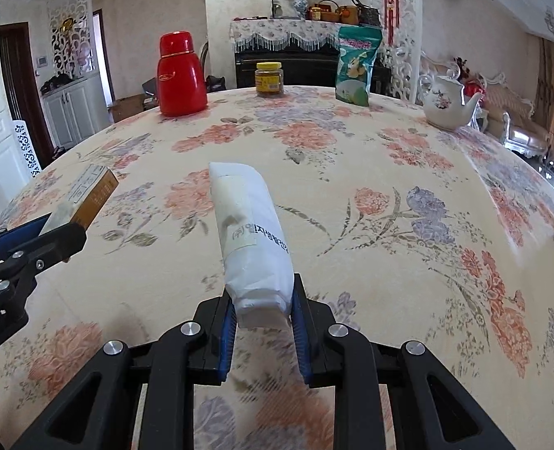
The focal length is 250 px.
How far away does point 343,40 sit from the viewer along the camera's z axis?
0.59 meters

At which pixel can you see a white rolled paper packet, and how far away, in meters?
(248, 236), 0.101 meters

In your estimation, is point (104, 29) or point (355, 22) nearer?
point (355, 22)

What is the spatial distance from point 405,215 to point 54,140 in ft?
12.48

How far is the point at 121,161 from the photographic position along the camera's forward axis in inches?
15.28

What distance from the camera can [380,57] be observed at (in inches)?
81.07

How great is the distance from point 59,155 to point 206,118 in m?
3.16

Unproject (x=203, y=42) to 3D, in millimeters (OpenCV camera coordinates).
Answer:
(-1056, -2718, 2939)

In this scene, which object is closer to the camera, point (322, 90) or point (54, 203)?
point (54, 203)

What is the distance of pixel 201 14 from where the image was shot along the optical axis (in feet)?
8.64

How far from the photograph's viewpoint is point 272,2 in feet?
5.99

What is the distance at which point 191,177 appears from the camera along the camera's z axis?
331 mm

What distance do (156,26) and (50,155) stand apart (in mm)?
2423

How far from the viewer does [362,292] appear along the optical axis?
0.623 feet

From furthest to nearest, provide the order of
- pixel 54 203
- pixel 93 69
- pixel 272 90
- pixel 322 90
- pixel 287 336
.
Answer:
pixel 93 69 > pixel 322 90 > pixel 272 90 > pixel 54 203 > pixel 287 336

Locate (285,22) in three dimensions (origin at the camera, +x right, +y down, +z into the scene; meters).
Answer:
(0.107, -1.851, 1.787)

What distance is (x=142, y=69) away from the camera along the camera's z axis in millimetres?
3018

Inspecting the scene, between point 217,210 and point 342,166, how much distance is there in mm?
273
